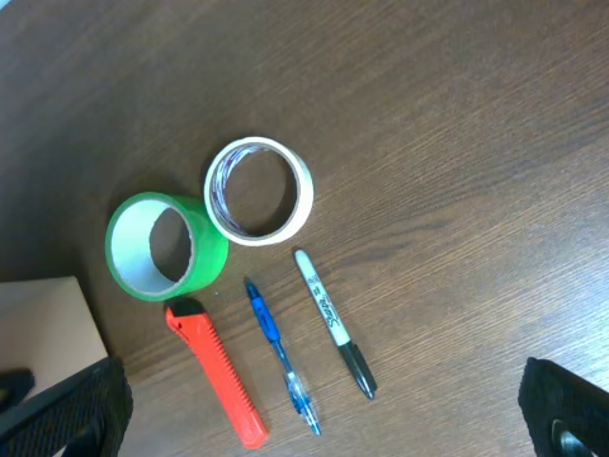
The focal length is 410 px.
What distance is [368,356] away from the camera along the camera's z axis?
34.3cm

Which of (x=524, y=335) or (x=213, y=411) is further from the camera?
(x=213, y=411)

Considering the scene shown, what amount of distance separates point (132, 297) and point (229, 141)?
0.585 ft

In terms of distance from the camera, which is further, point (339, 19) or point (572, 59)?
point (339, 19)

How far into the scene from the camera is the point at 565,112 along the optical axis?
0.975 feet

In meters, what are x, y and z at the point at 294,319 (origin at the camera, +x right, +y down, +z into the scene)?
(-0.008, 0.079, 0.361)

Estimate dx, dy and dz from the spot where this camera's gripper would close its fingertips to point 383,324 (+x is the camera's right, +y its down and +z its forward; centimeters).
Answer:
(6.1, 4.5, 24.4)

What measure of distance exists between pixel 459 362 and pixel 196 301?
237mm

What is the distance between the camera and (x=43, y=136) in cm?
43.6

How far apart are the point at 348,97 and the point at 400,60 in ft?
0.17

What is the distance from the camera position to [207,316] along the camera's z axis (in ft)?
1.23

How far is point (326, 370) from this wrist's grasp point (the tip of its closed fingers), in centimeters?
27.3

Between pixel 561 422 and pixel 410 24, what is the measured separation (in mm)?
326

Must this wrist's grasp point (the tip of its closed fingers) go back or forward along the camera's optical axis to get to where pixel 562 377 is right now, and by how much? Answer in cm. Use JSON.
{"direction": "back", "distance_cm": 1.7}

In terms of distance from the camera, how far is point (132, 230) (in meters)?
0.37

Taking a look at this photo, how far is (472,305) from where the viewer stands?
1.045 feet

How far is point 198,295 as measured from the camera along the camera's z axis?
15.24 inches

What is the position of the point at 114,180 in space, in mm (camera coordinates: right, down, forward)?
(-184, -46, 412)

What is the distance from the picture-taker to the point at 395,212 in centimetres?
33.5

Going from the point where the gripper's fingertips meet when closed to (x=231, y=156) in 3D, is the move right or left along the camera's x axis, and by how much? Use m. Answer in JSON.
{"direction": "left", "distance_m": 0.068}

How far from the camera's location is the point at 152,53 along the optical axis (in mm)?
398

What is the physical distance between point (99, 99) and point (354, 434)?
15.55 inches

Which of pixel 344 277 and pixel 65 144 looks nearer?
pixel 344 277

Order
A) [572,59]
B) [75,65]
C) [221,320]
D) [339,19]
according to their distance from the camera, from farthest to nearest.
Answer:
1. [75,65]
2. [221,320]
3. [339,19]
4. [572,59]

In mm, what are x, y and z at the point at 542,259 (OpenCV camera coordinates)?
(182, 24, 303)

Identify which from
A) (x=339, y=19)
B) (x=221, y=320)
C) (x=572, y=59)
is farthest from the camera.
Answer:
(x=221, y=320)

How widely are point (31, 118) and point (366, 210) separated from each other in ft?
1.19
